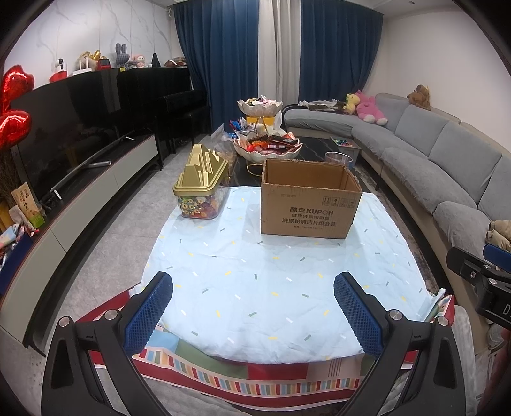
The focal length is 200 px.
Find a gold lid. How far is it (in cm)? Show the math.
Pixel: (204, 171)
Edge pixels: (184, 167), (218, 184)
Apparent span = √((218 - 184)² + (184 - 167)²) = 38 px
Physical span ≈ 10.4 cm
Depth = focal length · physical span / apparent span = 200 · 10.4 / 38 = 54.7 cm
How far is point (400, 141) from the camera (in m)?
1.392
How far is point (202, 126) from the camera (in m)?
2.308
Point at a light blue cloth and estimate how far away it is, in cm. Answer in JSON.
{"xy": [229, 272], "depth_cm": 42.1}
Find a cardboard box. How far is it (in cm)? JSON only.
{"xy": [306, 198], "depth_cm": 42.2}
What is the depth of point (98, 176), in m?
0.976
